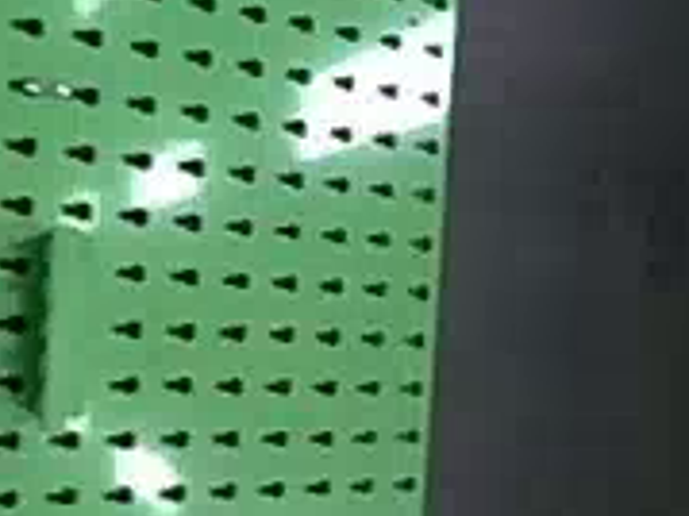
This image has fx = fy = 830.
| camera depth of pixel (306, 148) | 31.7 inches |
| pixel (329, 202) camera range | 32.1 inches |
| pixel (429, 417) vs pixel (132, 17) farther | Pixel (429, 417) |
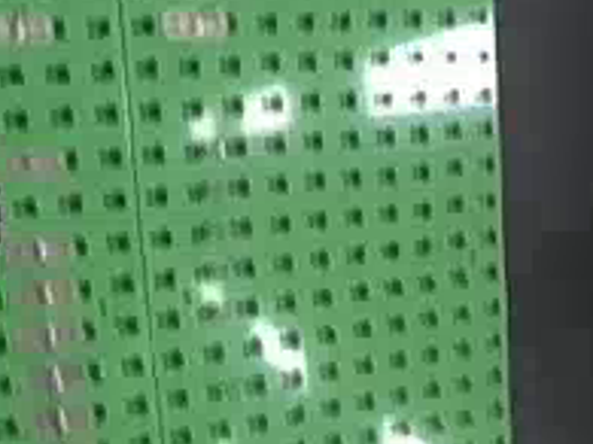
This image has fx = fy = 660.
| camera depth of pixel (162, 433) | 31.3 inches |
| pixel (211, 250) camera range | 31.3 inches |
